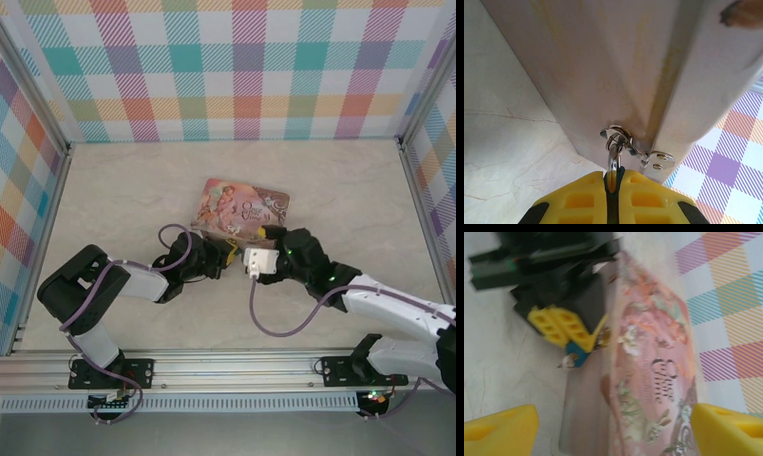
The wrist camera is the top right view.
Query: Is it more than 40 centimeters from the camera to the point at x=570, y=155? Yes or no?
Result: No
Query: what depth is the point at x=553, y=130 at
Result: 13.6 centimeters
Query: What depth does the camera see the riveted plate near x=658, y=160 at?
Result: 9.6 centimeters
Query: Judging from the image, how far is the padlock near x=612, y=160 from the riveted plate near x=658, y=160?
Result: 2.7 centimeters
